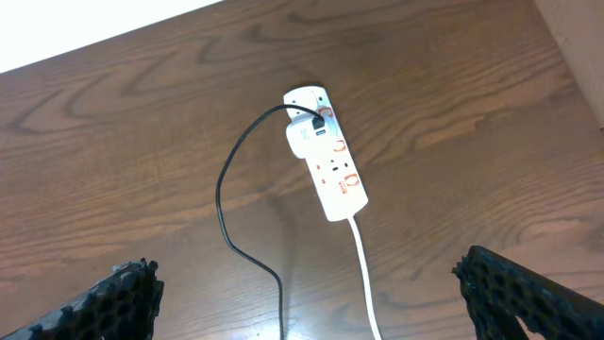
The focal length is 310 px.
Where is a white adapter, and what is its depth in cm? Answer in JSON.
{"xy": [315, 138], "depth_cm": 42.3}
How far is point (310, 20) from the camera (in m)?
0.515
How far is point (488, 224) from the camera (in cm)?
45.2
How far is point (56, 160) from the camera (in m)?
0.497
